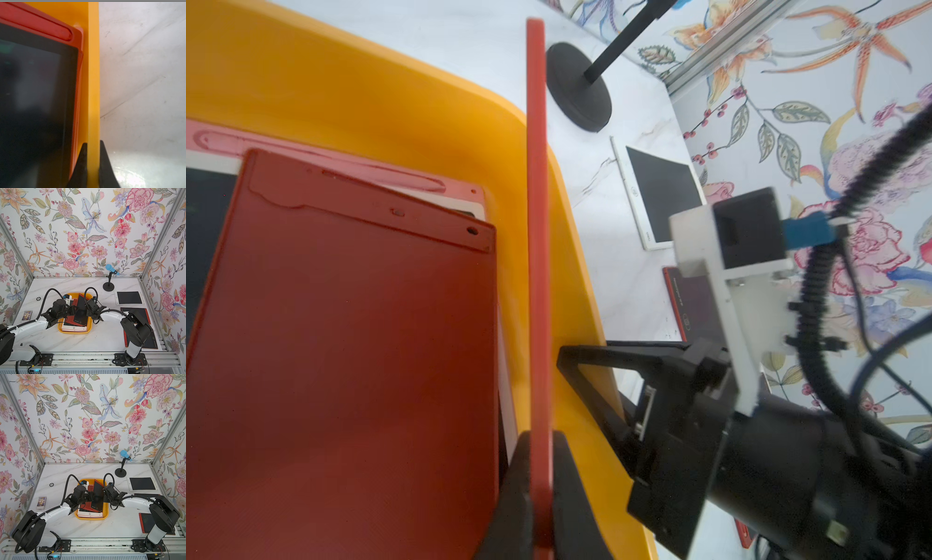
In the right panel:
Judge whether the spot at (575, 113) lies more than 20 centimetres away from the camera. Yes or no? Yes.
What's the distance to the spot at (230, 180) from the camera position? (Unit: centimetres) 13.9 centimetres, roughly.
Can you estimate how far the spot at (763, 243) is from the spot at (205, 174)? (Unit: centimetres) Just about 24.9 centimetres.
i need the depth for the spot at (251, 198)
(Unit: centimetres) That's 13.5 centimetres.
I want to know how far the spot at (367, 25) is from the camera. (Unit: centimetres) I'd say 22.9 centimetres.
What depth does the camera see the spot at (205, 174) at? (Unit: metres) The depth is 0.133 metres.
